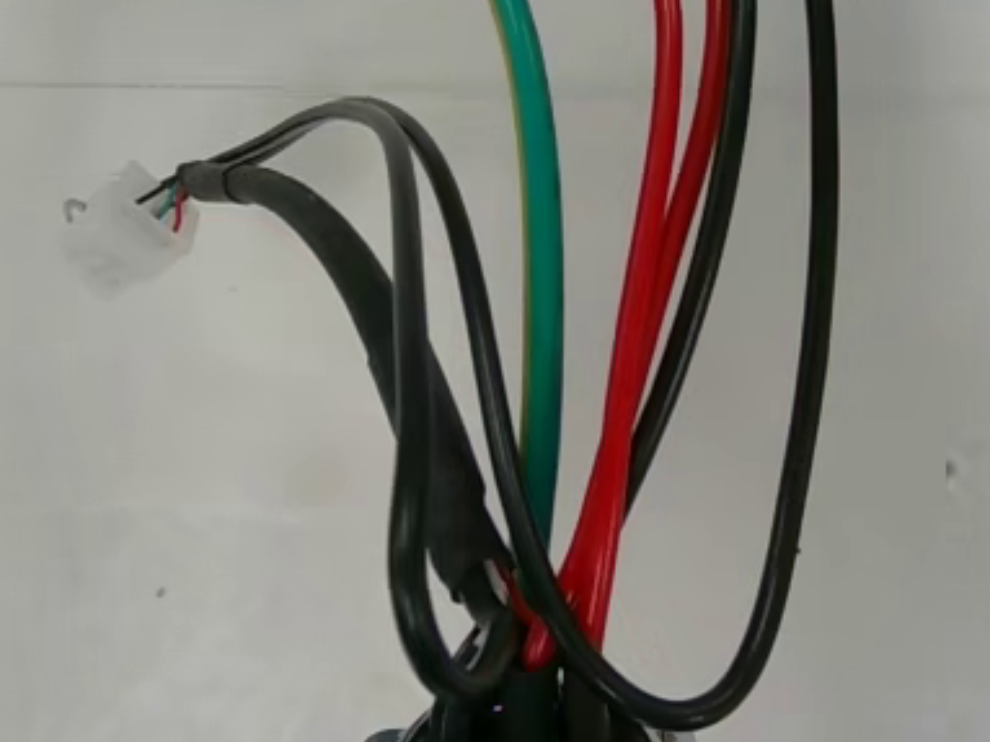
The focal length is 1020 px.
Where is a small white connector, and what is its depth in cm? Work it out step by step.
Position in the image: (109, 241)
Opposite edges: (73, 262), (172, 202)
Apparent size = √((172 − 73)² + (262 − 202)²) = 116 px
Actual size ≈ 2.6 cm
Depth = focal length × actual size / apparent size = 1020 × 2.6 / 116 = 22.9 cm
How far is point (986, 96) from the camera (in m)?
0.229
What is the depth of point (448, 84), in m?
0.227
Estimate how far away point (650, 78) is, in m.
0.228
